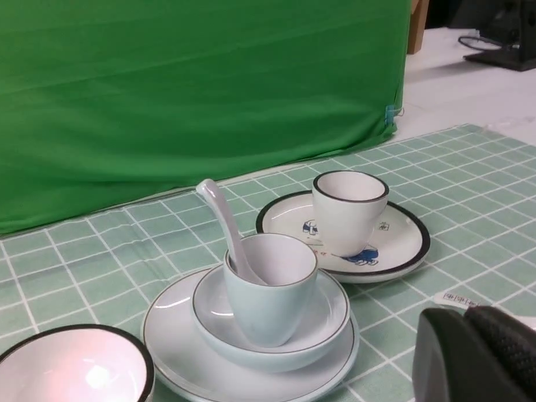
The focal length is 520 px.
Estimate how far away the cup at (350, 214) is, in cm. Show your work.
True span ≈ 9.2 cm
Edges: (350, 171), (350, 256)
Span in the image = 256 - 171 = 85 px
Distance from the camera = focal length * true span / span in the image = 520 * 9.2 / 85 = 56.3 cm
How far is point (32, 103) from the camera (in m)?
0.567
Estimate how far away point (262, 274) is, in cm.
43.5
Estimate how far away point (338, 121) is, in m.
0.829
